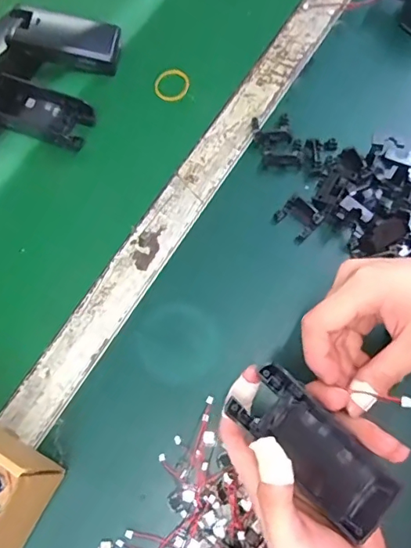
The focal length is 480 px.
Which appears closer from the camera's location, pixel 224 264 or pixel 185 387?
pixel 185 387

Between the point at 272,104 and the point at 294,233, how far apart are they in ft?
0.438

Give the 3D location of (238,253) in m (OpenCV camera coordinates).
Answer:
(0.029, -0.018, 0.433)

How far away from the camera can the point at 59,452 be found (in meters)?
0.375

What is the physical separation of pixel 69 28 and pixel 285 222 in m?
0.283

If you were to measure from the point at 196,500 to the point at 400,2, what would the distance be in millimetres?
499

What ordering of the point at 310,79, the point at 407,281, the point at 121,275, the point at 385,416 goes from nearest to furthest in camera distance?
the point at 407,281, the point at 385,416, the point at 121,275, the point at 310,79

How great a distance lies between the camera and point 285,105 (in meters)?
0.466

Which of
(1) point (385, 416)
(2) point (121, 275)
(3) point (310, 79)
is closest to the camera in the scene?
(1) point (385, 416)

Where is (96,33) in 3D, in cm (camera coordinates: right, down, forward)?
(-10.7, -23.6, 48.2)

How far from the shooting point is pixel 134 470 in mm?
370

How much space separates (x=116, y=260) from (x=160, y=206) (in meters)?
0.064

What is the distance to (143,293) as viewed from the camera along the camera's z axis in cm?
41.4

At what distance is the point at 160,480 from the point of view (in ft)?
1.197

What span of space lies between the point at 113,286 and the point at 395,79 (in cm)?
33.8

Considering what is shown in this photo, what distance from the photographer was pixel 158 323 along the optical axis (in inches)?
15.97

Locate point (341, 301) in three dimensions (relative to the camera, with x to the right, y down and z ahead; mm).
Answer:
(80, 16, 285)

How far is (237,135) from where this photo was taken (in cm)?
46.1

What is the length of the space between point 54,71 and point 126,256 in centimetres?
23.5

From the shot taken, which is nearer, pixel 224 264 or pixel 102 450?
pixel 102 450

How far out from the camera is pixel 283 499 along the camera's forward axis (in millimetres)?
254

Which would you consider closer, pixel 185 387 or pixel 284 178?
pixel 185 387

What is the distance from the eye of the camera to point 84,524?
358 mm
